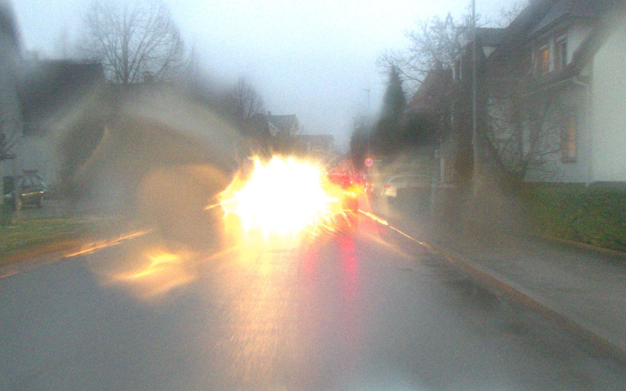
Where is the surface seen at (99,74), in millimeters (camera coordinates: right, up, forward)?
(-9257, 5026, 29896)

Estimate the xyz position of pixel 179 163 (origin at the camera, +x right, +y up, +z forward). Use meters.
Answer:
(-12.77, 2.97, 66.11)

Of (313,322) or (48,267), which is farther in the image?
(48,267)

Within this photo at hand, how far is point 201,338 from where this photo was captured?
6.76 m

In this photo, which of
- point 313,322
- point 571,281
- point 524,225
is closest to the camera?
point 313,322

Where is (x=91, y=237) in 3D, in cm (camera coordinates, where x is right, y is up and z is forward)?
(-523, -93, 1639)

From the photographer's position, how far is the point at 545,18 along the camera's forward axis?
85.4 feet

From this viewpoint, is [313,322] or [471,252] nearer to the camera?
[313,322]

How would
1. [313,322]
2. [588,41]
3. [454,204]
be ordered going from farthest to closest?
1. [454,204]
2. [588,41]
3. [313,322]

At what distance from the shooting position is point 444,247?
14180 mm

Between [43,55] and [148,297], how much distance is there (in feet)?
81.8

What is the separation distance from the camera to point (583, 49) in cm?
2314

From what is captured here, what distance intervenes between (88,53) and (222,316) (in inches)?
982

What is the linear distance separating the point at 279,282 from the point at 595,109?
50.7ft

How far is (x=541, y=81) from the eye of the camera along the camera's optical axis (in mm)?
22252

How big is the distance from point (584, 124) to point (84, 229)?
631 inches

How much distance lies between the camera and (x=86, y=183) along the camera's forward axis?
140ft

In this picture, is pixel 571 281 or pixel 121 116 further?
pixel 121 116

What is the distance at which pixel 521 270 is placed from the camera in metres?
10.5

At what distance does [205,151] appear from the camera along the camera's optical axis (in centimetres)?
6467

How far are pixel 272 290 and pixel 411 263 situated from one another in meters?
3.81

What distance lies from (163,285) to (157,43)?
76.4 feet

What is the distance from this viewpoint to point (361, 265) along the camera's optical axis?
12.0 meters
